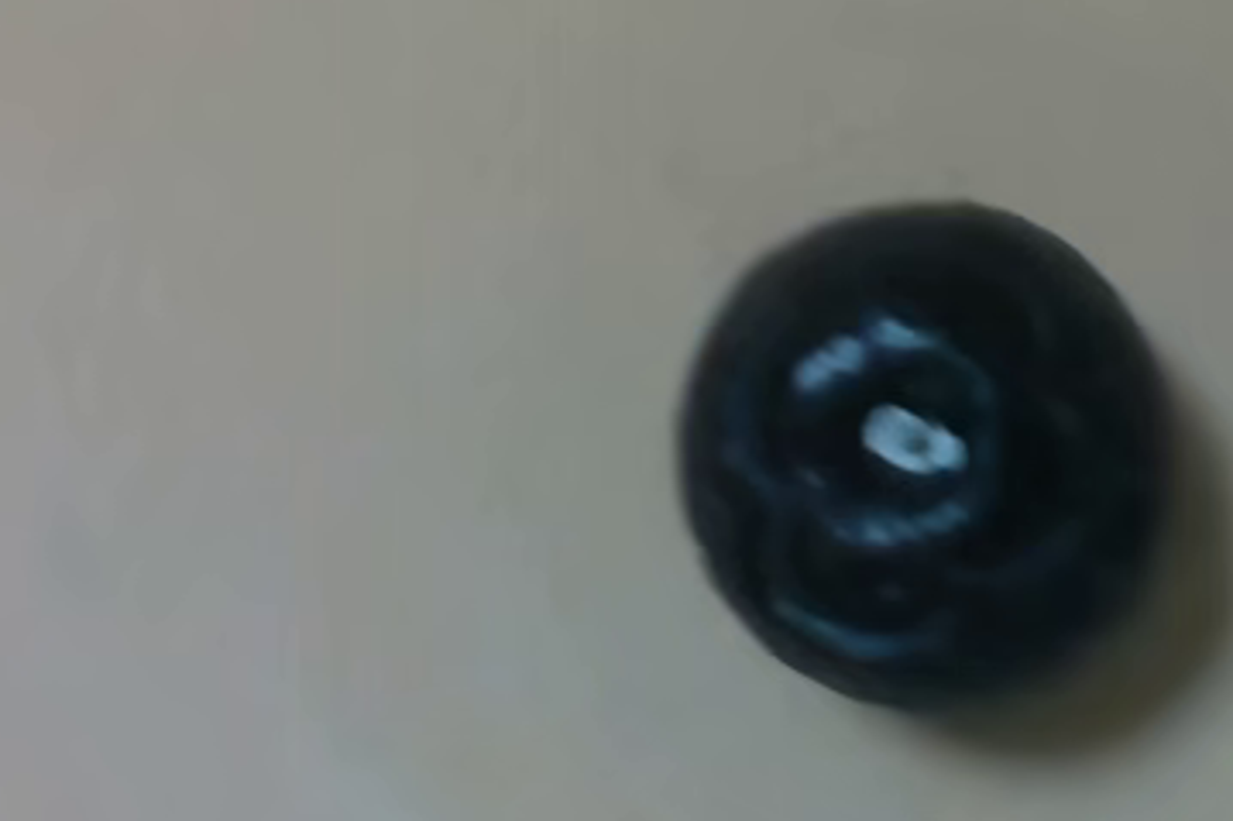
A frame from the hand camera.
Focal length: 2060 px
Measured side to side, is the small glossy black ball at <925, 444> larger than 10 cm? Answer: No
From the camera, how far is the small glossy black ball at <925, 444>? Answer: 22.3 cm
